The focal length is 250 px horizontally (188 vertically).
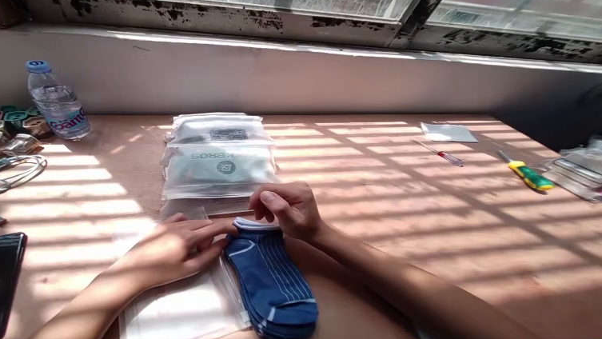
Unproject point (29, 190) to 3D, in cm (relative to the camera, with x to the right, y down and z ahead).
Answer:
(-44.4, 5.1, 32.3)

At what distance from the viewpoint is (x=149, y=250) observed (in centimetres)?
28.2

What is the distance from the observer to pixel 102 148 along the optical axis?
42.4 cm

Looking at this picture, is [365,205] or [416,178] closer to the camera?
[365,205]

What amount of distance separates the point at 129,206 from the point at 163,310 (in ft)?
0.64

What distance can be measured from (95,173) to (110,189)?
0.06 m

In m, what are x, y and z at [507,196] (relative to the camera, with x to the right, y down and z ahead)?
(0.396, 0.065, 0.642)

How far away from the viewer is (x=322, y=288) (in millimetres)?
378

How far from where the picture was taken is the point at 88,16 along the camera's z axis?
1.200ft

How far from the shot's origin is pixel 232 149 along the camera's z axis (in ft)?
1.36

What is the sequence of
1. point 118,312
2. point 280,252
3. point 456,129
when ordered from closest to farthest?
point 118,312 → point 280,252 → point 456,129

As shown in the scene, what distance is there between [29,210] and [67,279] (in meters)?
0.16

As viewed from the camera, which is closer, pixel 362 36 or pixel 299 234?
pixel 299 234

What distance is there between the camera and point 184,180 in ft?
1.20

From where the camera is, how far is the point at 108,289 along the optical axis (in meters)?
0.25

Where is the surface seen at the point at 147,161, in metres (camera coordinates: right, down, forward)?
(-0.298, -0.019, 0.434)

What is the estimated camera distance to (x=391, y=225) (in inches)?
19.33

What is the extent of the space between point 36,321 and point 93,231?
13.4 centimetres

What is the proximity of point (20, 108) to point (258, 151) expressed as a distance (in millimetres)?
524

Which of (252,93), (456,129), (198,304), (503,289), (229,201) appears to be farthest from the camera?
(456,129)

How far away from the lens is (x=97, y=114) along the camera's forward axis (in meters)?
0.49

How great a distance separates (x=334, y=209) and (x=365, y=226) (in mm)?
57

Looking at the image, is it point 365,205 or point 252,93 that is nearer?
point 365,205
